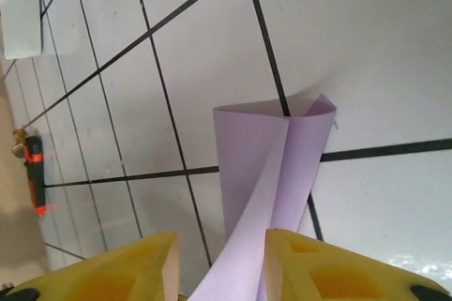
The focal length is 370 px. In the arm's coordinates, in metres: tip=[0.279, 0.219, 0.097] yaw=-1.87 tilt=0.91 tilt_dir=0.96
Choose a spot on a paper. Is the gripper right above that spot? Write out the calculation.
Paper: at (267, 154)
Where the gripper would land: (387, 168)
Gap right in the image ≈ -0.061 m
Gap up in the image ≈ -0.007 m, after correcting for the viewing angle (in raw pixels, the point is above the landing spot)
Image right, in the arm's axes = (cos(yaw), sin(yaw)) = (cos(-1.87), sin(-1.87)) = (-0.295, -0.956)
Image up, in the arm's axes = (-sin(yaw), cos(yaw)) = (0.956, -0.295)
Move = gap right × image right + gap up × image up = -0.061 × (-0.295, -0.956) + (-0.007) × (0.956, -0.295) = (0.011, 0.060) m
Target = tip + move = (0.279, 0.219) + (0.011, 0.060) = (0.290, 0.279) m
Distance to move = √(0.011² + 0.060²) = 0.061 m
Lined up (within 0.02 m)? 0.061 ≥ 0.02, so no
